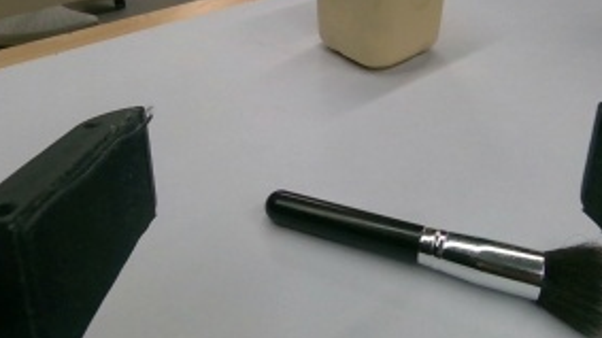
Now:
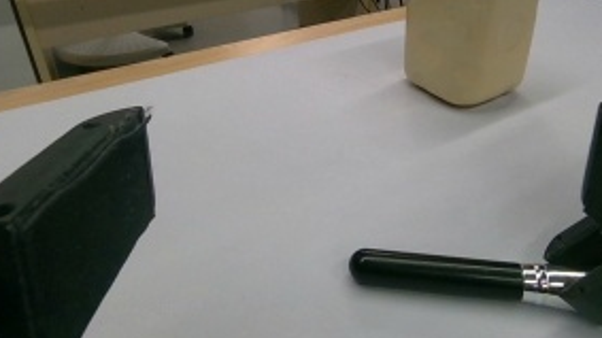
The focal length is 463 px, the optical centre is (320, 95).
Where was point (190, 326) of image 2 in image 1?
hidden
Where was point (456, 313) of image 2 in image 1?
[353, 286]
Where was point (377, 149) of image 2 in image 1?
[286, 119]
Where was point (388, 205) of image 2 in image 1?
[292, 177]
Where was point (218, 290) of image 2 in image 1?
hidden
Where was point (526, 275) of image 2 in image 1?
[425, 239]
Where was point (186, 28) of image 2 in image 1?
[117, 0]
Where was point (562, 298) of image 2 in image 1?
[455, 265]
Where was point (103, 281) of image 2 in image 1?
on the gripper
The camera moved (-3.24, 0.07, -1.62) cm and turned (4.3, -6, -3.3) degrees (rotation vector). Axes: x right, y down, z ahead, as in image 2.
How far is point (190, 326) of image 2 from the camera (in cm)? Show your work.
Same point in image 1: hidden, so can't triangulate
Estimated depth ≈ 20.9 cm
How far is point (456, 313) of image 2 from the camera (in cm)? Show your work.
Same point in image 1: (353, 286)
Lens distortion: small
Corrected for the turn = (353, 286) rotated by (-4.3, 6, 3.3) degrees = (392, 334)
Shift in x = 392 − 456 = -64 px
Pixels from centre = 392 − 320 = 72 px
Depth = (focal length × move right − pixels from centre × move ahead) ÷ shift = (463 × (-3.24) − 72 × (-1.62)) ÷ (-64) = (-1500.12 − (-116.64)) ÷ (-64) = -1383.48 ÷ (-64) = 21.6 cm
